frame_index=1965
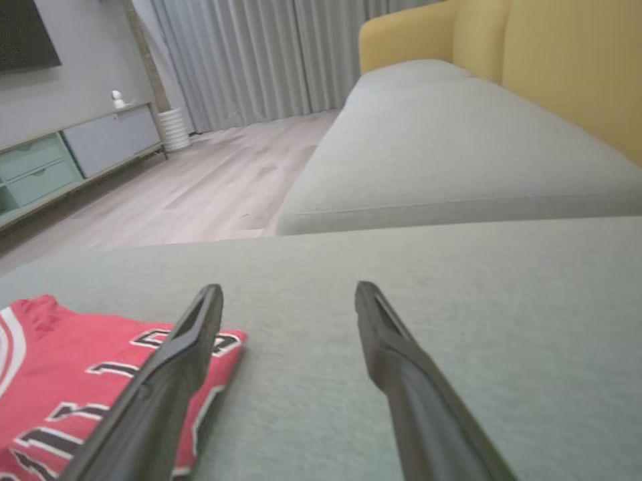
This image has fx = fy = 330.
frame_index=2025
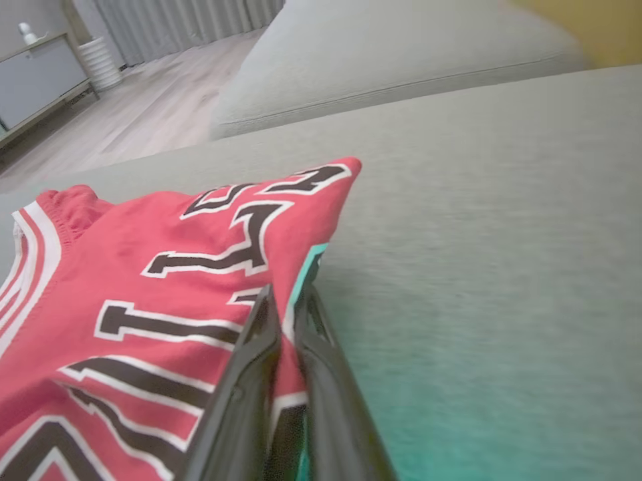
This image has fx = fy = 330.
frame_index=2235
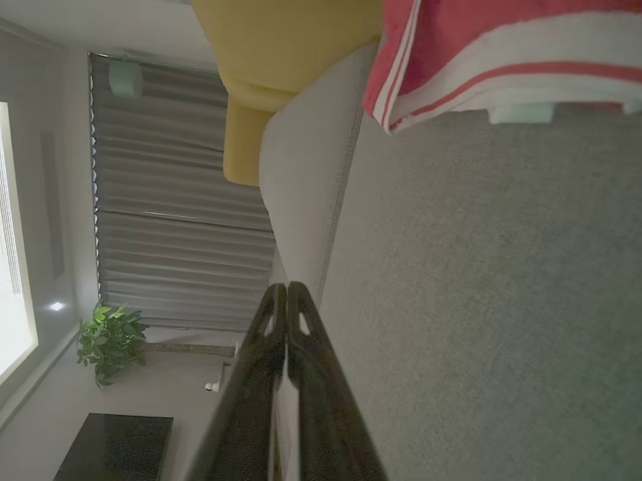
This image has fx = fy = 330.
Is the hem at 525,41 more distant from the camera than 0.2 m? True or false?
False.
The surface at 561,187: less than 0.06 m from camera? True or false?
False.
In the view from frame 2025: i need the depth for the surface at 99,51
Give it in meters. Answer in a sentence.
In camera coordinates, the surface at 99,51 has a depth of 2.64 m.
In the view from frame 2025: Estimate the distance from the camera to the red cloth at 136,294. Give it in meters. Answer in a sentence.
The distance from the camera to the red cloth at 136,294 is 0.11 m.
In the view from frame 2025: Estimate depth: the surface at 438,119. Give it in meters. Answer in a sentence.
The distance between the lens and the surface at 438,119 is 0.27 m.
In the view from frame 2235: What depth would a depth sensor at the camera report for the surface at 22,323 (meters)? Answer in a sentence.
The z-distance from the camera to the surface at 22,323 is 2.79 m.
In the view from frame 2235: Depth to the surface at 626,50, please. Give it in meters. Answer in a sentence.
Seen from the camera, the surface at 626,50 lies at a depth of 0.10 m.
